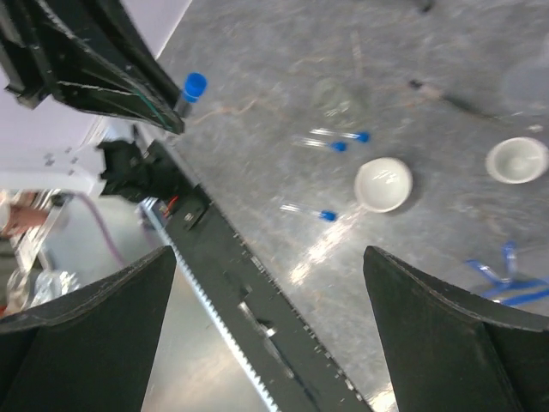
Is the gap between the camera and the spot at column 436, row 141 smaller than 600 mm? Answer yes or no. Yes
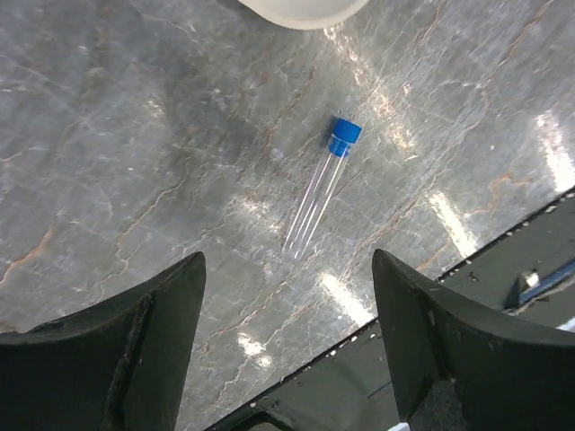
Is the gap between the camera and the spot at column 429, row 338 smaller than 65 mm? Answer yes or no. No
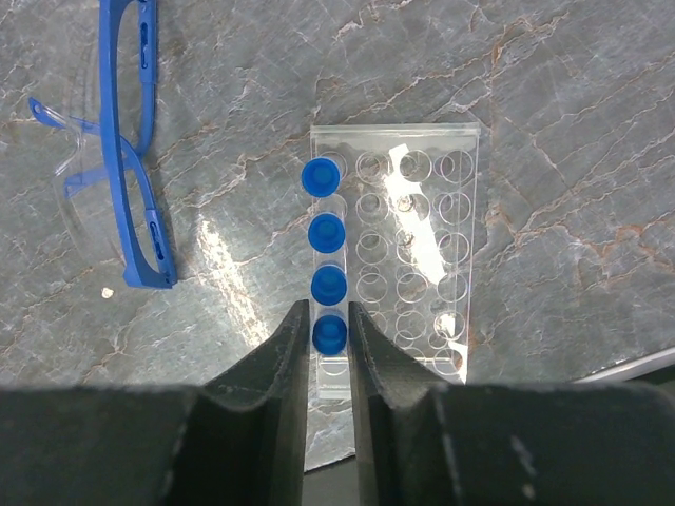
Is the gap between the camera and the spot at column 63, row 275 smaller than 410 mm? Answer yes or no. Yes
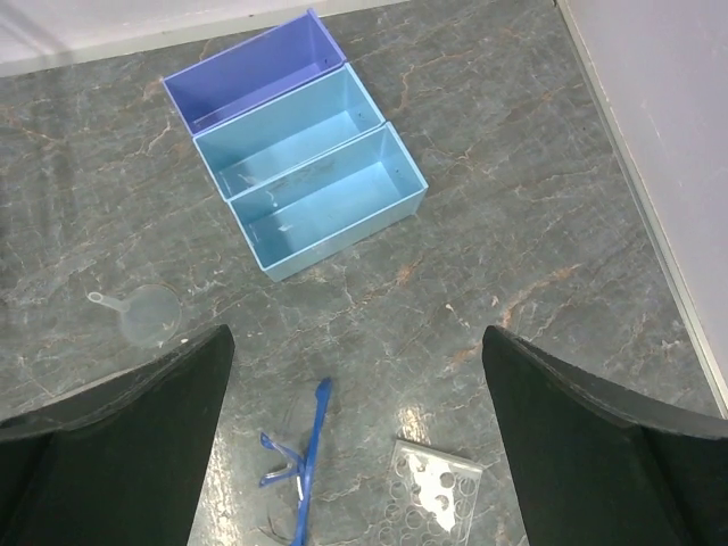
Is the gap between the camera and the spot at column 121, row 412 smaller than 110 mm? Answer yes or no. Yes
